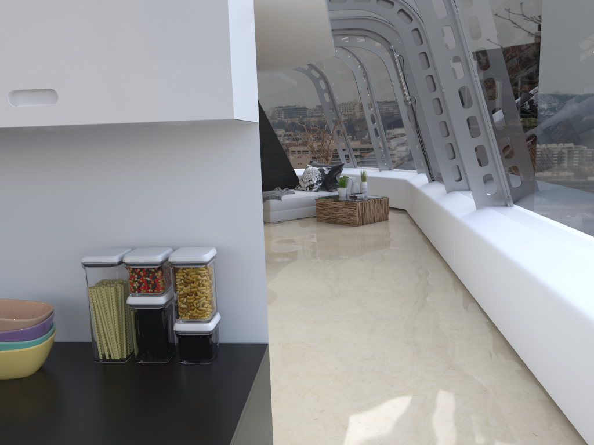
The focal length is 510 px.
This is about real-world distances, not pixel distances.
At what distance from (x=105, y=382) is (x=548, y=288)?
235cm

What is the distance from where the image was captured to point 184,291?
1.41 m

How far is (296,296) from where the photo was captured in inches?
190

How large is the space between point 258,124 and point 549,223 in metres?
3.36

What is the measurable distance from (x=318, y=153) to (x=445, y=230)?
6.67m

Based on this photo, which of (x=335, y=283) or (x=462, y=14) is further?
(x=335, y=283)

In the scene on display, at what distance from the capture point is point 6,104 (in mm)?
1187

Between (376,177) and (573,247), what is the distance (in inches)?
292

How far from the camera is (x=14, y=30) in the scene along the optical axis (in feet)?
3.80

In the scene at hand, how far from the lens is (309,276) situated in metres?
5.54

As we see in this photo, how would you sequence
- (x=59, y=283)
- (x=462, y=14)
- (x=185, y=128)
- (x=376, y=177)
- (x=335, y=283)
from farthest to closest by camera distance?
(x=376, y=177), (x=335, y=283), (x=462, y=14), (x=59, y=283), (x=185, y=128)

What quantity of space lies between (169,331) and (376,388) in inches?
74.5

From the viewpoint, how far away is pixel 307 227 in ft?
28.0

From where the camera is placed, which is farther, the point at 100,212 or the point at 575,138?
the point at 575,138

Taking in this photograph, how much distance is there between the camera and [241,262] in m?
1.55

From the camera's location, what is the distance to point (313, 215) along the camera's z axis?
9486mm

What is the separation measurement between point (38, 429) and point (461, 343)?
10.1 feet

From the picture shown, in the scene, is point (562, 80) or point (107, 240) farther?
point (562, 80)

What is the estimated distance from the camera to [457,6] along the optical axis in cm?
477

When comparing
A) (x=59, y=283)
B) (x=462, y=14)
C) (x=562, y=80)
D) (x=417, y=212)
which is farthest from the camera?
(x=417, y=212)

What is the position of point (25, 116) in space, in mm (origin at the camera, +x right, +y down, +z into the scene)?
(-627, -244, 1187)

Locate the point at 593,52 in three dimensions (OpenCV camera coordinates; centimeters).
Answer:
(151, -87, 263)

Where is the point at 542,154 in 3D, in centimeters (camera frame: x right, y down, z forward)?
(180, -50, 378)
